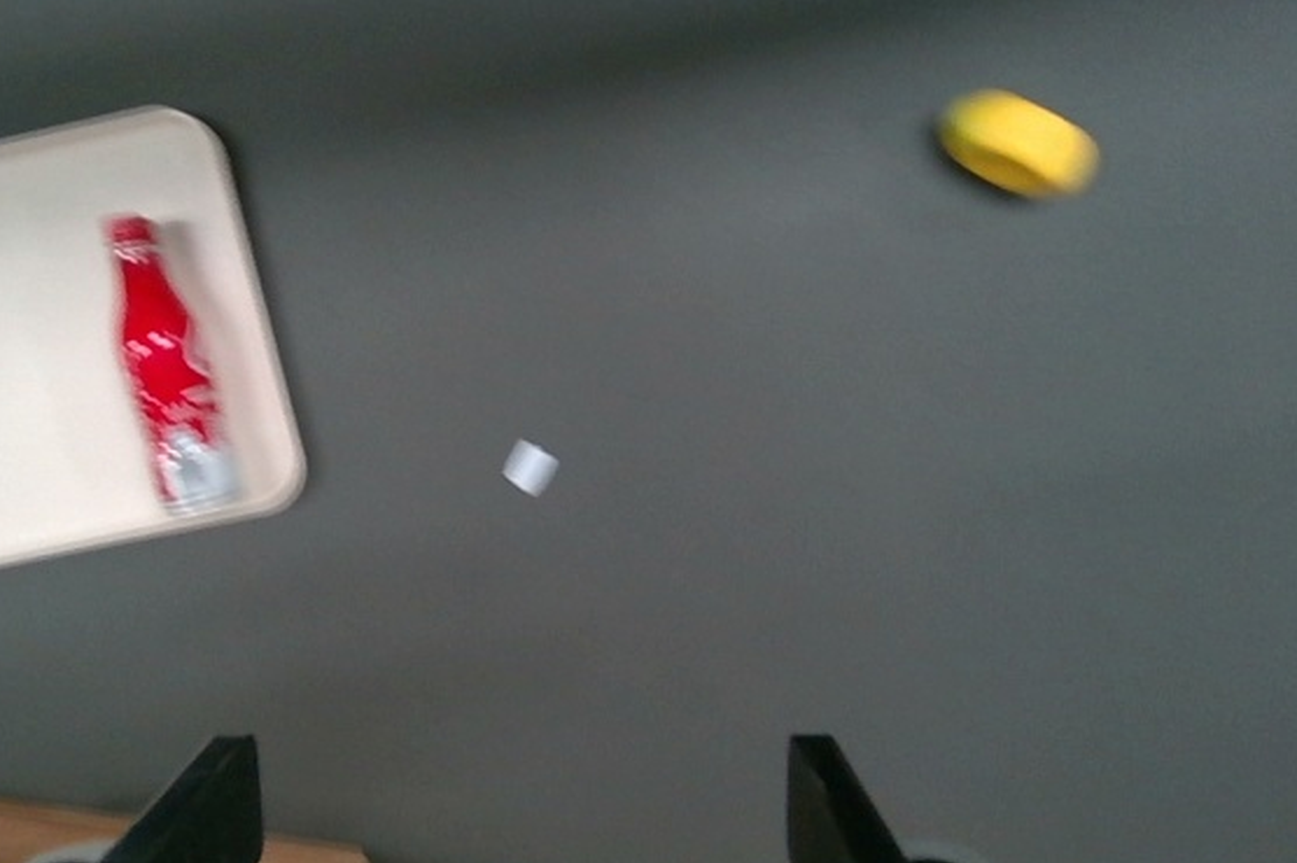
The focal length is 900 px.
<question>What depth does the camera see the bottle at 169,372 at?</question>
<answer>57.1 cm.</answer>
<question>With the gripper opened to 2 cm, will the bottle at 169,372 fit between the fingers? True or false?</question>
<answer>False.</answer>
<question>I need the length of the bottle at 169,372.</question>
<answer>19.7 cm.</answer>
